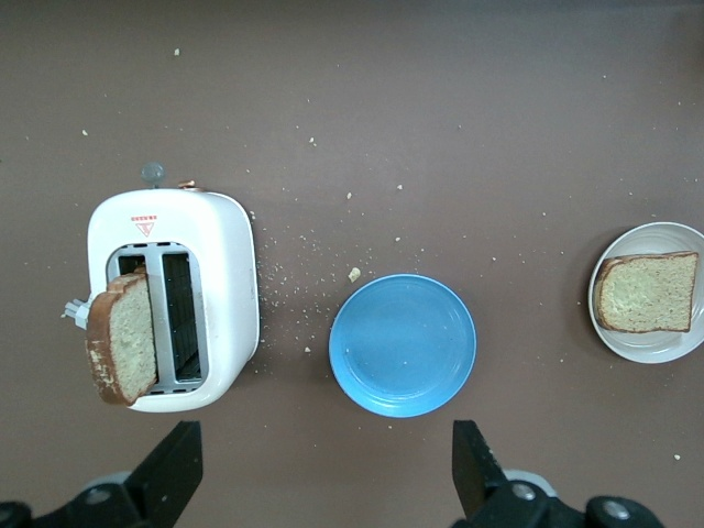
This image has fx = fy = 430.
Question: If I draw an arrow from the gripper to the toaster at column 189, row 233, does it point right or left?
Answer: left

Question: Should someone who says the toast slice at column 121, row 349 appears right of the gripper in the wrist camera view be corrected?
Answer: yes

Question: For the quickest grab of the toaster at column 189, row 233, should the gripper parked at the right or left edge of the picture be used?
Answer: left

